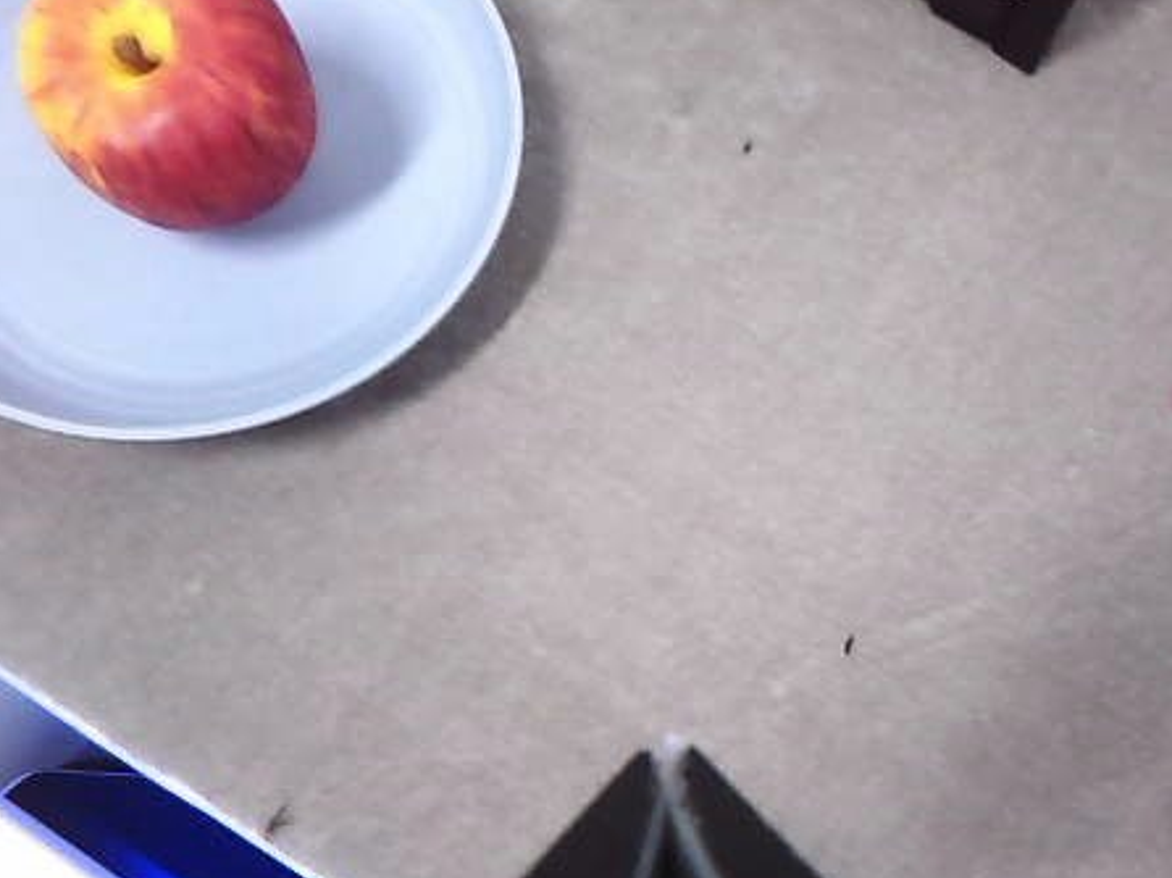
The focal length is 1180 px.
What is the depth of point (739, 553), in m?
0.346
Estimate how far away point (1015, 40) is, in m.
0.390
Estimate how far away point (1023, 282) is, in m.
0.375
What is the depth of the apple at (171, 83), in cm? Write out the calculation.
True size ≈ 6.6 cm
Endpoints: (48, 140), (290, 30)
Size in pixels = sqrt((290 - 48)^2 + (140 - 30)^2) = 266 px
Distance from the camera = focal length * true size / size in pixels = 1180 * 6.6 / 266 = 29.3 cm
